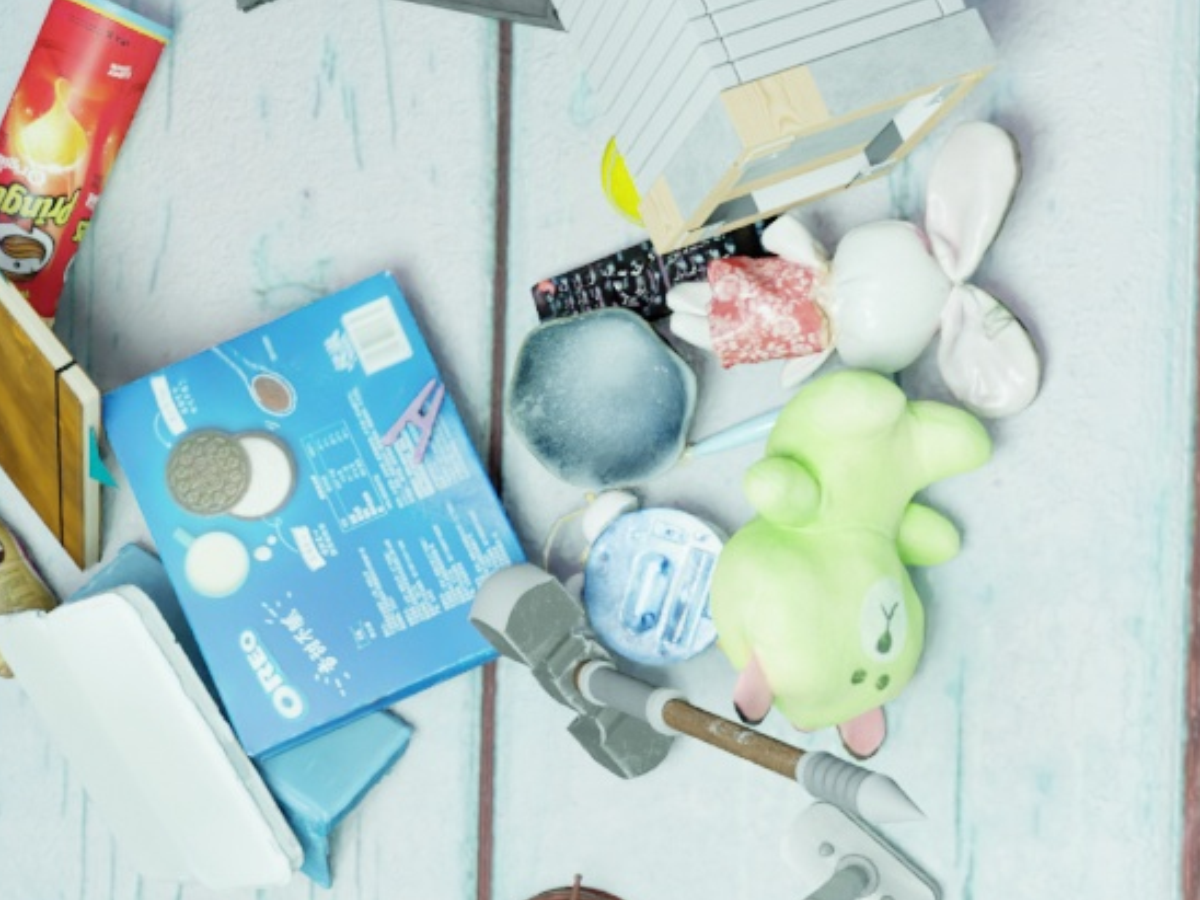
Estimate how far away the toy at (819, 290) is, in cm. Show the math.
Edge pixels: (674, 335), (1032, 337)
Physical size ≈ 19.2 cm
Size in the image = √((1032 - 674)² + (337 - 335)²) = 358 px
Focal length ≈ 2010 px
Depth = focal length · physical size / size in the image = 2010 · 19.2 / 358 = 107.8 cm
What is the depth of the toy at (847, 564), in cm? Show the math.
Edge pixels: (875, 372), (756, 725)
Physical size ≈ 19.8 cm
Size in the image = √((875 - 756)² + (725 - 372)²) = 373 px
Depth = focal length · physical size / size in the image = 2010 · 19.8 / 373 = 106.7 cm
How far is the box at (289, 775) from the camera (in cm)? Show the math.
Edge pixels: (77, 587), (330, 885)
Physical size ≈ 24.9 cm
Size in the image = √((330 - 77)² + (885 - 587)²) = 391 px
Depth = focal length · physical size / size in the image = 2010 · 24.9 / 391 = 128.0 cm
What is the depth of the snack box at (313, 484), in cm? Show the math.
Edge pixels: (248, 330), (414, 694)
Physical size ≈ 23.8 cm
Size in the image = √((414 - 248)² + (694 - 330)²) = 400 px
Depth = focal length · physical size / size in the image = 2010 · 23.8 / 400 = 119.6 cm
